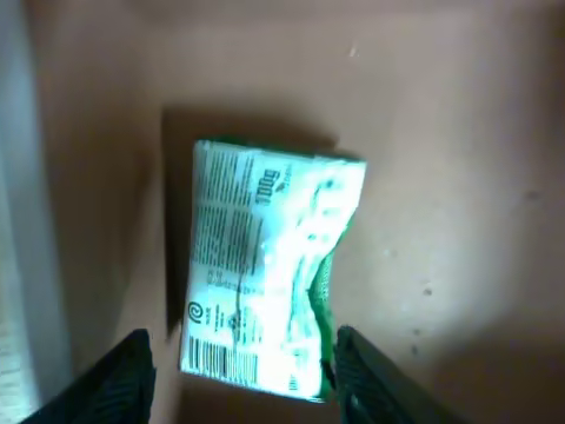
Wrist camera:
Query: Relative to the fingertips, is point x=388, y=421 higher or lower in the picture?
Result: lower
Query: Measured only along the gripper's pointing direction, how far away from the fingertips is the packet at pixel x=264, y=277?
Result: 3.2 centimetres
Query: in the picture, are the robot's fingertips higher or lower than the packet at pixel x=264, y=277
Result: lower
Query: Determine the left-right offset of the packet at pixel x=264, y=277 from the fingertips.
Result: right by 0.6 centimetres
